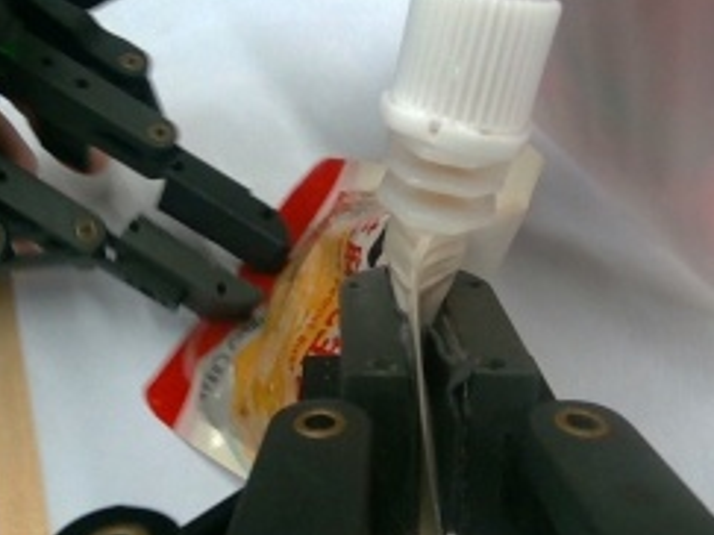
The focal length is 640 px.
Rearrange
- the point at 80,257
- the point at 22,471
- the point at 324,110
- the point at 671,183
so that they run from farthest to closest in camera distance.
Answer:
the point at 324,110 > the point at 22,471 > the point at 80,257 > the point at 671,183

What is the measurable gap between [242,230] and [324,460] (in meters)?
0.119

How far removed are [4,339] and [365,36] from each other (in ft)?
0.567

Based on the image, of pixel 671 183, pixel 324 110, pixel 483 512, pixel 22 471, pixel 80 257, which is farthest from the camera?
pixel 324 110

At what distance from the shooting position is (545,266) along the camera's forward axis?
171 millimetres

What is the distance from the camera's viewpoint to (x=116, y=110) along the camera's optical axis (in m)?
0.176

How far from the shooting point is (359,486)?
60mm

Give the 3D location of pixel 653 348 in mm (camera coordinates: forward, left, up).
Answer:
(150, -70, -19)

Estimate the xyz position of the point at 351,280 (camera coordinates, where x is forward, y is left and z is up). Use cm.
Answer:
(11.2, 0.1, -0.2)

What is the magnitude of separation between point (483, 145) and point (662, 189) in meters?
0.079

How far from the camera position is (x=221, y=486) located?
165mm

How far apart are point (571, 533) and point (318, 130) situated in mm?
188

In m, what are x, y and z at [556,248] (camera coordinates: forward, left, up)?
(0.172, -0.054, 0.005)

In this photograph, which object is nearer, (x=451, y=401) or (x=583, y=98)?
(x=451, y=401)

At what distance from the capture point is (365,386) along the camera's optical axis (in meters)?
0.080

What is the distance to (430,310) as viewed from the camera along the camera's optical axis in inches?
3.82

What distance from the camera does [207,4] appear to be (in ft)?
0.983

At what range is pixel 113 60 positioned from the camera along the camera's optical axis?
0.180 m

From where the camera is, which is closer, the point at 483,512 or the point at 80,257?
the point at 483,512

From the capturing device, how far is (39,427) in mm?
195

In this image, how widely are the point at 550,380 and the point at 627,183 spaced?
0.178 feet

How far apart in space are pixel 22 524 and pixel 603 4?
0.196 metres
